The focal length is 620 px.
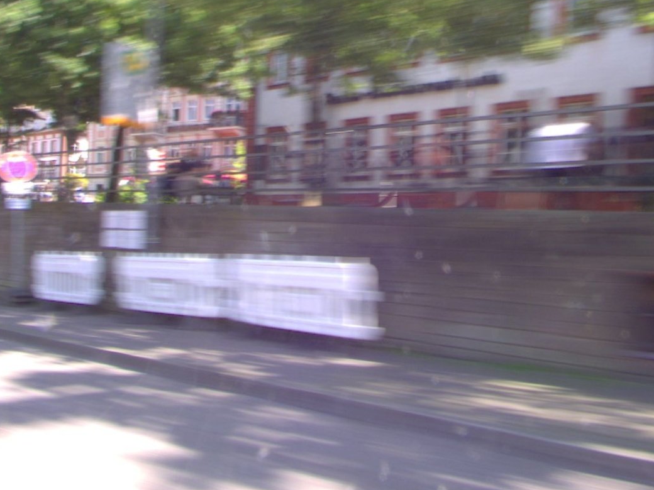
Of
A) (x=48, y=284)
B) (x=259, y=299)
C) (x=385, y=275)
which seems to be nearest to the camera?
(x=385, y=275)

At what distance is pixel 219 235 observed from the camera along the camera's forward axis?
9494 mm

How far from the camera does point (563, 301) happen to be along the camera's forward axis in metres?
6.05

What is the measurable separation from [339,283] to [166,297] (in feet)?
11.9

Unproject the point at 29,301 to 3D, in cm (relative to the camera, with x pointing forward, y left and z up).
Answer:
(1290, 604, -110)

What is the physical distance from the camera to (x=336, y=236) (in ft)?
26.2

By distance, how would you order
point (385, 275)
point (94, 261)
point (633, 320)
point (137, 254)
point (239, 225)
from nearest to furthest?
point (633, 320)
point (385, 275)
point (239, 225)
point (137, 254)
point (94, 261)

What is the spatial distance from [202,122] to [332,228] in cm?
4614

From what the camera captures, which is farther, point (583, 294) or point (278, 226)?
point (278, 226)

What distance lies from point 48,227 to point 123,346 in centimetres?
641

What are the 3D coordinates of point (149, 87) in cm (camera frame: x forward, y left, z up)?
(1027, 291, 251)

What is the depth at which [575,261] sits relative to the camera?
5.97 m

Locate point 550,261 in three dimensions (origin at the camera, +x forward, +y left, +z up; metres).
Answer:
(6.14, -2.26, -0.16)

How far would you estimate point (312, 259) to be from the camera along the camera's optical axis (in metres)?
8.23

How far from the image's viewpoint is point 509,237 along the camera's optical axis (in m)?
6.43

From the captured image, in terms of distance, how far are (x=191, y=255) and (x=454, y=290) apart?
4.70 meters

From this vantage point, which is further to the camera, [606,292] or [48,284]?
[48,284]

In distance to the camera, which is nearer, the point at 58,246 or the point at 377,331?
the point at 377,331

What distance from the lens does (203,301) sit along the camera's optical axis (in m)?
9.23

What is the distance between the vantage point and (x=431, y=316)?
702 centimetres

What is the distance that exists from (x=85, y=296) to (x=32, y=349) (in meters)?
2.62

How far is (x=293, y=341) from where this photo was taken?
8088 mm

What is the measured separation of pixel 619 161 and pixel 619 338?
1.71 m
